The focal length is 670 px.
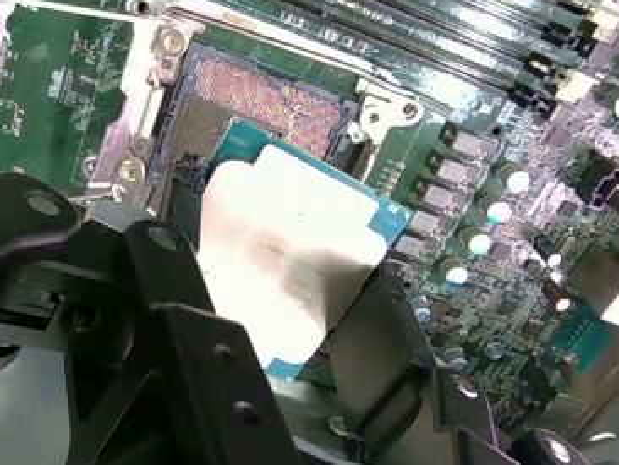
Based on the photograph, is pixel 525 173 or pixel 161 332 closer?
pixel 161 332

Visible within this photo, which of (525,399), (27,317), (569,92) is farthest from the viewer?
(525,399)

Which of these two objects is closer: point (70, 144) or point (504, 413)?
point (70, 144)

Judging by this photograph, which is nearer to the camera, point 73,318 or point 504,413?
point 73,318

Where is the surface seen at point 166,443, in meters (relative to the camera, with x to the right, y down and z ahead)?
(-0.017, 0.025, 0.076)

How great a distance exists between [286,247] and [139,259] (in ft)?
0.173

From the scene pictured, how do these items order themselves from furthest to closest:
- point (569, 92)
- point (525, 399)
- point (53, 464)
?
point (525, 399), point (569, 92), point (53, 464)

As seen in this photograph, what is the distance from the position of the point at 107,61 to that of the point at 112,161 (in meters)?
0.032

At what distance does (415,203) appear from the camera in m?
0.250

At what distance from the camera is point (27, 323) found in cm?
9.9

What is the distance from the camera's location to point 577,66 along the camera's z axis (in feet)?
0.763

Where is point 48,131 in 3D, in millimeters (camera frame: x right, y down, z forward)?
(-89, -35, 223)

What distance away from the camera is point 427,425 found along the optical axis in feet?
0.370

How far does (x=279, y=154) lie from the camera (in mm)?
142

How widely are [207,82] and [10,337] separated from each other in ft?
0.454

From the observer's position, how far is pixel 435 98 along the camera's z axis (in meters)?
0.234

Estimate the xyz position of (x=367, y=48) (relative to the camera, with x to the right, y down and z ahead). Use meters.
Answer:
(0.018, -0.058, 0.223)

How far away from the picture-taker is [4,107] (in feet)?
0.713

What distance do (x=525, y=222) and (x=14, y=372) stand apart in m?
0.193

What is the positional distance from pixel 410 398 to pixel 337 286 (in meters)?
0.039

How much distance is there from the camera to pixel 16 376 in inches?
8.62

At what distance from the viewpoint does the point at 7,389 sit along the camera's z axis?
0.695 feet

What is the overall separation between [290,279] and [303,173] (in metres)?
0.025
